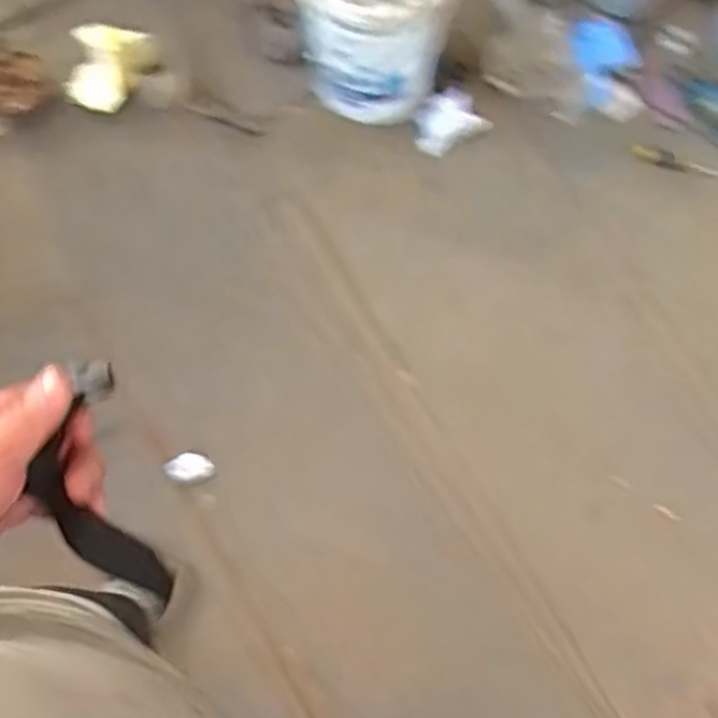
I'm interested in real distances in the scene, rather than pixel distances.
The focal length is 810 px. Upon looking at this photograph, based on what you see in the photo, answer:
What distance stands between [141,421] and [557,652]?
0.907 metres

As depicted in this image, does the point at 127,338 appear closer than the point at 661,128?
Yes

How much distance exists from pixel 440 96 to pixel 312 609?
3.639 feet

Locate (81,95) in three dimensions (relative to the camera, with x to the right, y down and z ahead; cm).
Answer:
(-62.6, -58.4, 187.6)

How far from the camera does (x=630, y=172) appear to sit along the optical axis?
5.823 ft

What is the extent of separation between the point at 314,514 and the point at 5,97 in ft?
3.806

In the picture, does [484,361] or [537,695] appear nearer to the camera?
[537,695]

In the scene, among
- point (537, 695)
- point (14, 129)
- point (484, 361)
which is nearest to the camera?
point (537, 695)

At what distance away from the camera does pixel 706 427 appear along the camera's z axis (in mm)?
1608

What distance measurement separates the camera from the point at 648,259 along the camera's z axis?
66.86 inches

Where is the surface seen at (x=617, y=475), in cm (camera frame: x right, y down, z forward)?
(51.1, 23.6, 162.2)

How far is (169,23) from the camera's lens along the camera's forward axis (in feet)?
6.424

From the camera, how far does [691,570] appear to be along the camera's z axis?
5.085 feet

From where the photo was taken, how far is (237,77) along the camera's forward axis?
188.2cm

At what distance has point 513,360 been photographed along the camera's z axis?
1.687 metres

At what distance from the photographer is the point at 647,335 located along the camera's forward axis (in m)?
1.653

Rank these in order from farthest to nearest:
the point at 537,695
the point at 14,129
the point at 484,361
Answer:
the point at 14,129 → the point at 484,361 → the point at 537,695

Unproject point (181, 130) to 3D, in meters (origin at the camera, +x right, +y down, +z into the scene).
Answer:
(-0.399, -0.500, 1.860)

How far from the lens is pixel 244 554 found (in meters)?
1.535

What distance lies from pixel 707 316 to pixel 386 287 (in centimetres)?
63.8

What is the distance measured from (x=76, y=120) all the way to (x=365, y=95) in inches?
25.57

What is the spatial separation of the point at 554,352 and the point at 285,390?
549 mm

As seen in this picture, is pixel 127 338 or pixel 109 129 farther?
pixel 109 129
